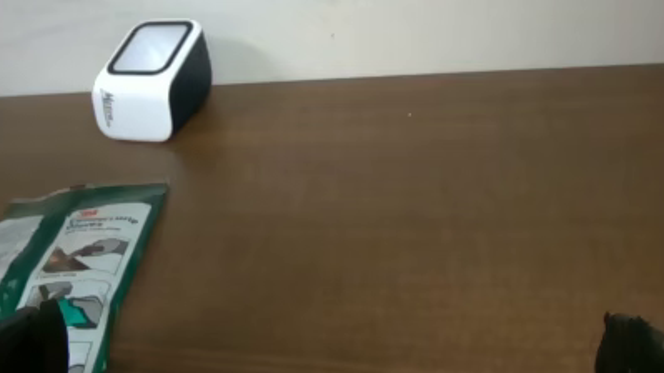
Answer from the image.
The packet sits 369 mm from the camera.
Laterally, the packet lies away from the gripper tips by 177 mm left.
